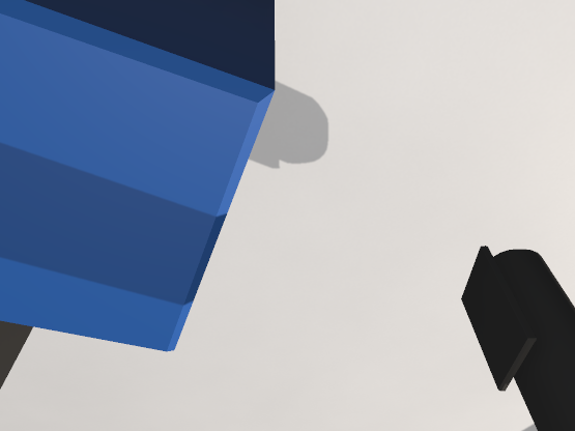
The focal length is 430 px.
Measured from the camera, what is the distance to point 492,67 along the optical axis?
0.307 feet

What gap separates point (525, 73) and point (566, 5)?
0.014m

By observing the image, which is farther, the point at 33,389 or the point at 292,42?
the point at 33,389

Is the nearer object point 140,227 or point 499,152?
point 140,227

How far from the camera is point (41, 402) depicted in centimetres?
18.2

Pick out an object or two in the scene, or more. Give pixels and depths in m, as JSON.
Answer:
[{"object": "block", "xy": [102, 137], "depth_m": 0.046}]

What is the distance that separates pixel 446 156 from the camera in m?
0.108

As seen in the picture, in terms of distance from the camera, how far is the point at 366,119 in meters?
0.101

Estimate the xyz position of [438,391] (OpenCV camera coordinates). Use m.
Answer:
(0.065, 0.075, 0.184)

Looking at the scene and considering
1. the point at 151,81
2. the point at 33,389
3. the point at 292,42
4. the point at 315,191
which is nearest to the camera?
the point at 151,81

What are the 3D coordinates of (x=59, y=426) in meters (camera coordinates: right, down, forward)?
(-0.104, 0.096, 0.196)

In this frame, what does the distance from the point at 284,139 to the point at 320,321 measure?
0.074 meters

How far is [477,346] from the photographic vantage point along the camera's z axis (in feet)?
0.534

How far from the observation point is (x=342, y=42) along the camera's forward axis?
8.9 cm

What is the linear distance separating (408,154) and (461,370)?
0.360 ft

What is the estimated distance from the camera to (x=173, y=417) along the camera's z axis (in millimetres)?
193

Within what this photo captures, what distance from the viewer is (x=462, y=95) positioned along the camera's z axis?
0.098m

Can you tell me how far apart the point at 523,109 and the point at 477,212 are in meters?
0.032
